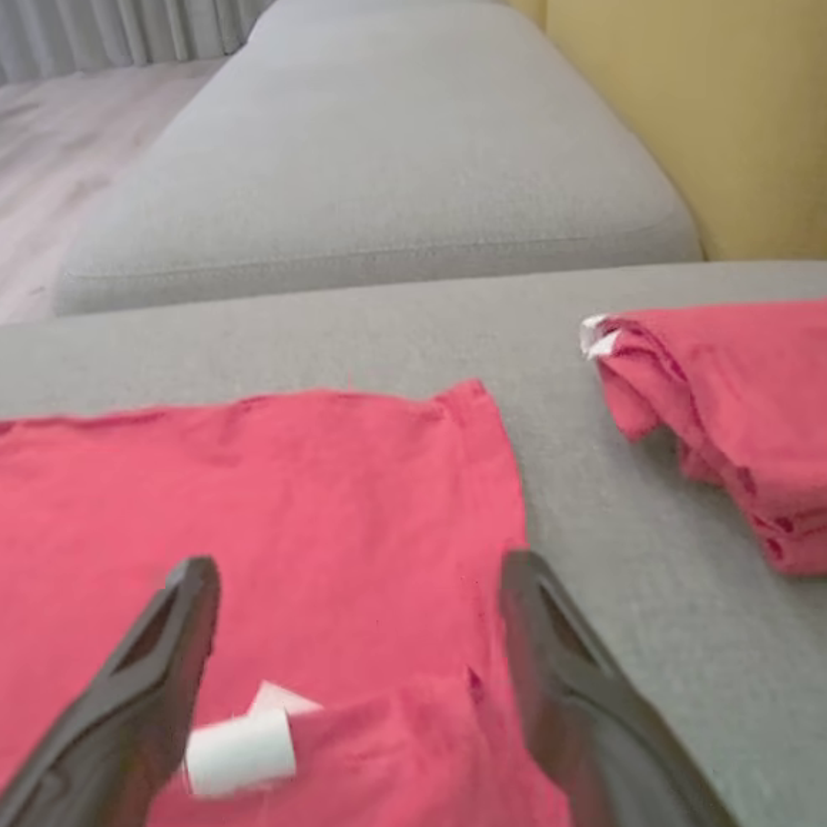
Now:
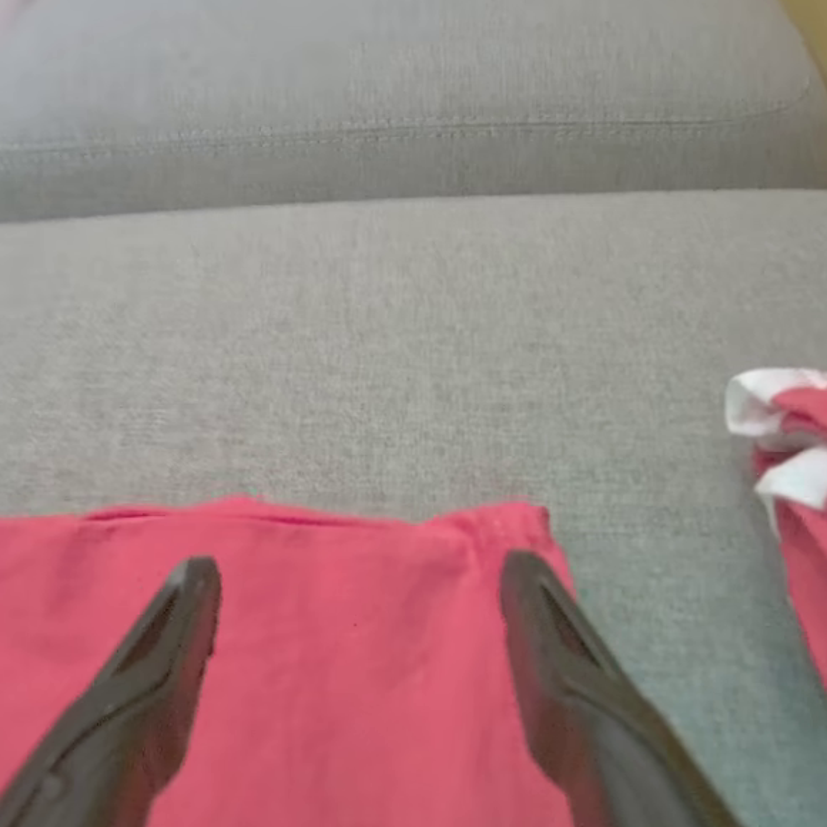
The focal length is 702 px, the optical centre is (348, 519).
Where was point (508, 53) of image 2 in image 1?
[461, 201]
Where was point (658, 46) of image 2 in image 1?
[564, 192]
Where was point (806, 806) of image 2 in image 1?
[626, 499]
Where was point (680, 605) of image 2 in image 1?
[562, 431]
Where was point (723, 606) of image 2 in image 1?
[585, 430]
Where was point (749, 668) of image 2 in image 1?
[598, 451]
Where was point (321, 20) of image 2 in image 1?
[332, 187]
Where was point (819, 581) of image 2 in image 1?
[618, 389]
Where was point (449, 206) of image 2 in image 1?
[426, 282]
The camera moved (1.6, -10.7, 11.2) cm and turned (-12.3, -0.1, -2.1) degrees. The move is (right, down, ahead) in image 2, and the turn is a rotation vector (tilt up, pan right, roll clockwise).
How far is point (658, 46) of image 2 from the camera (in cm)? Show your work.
Match in image 1: (564, 192)
Lens distortion: too large to triangulate
Estimated depth ~ 37.0 cm
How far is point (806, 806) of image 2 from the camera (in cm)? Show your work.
Match in image 1: (626, 499)
Lens distortion: too large to triangulate
Estimated depth ~ 12.5 cm
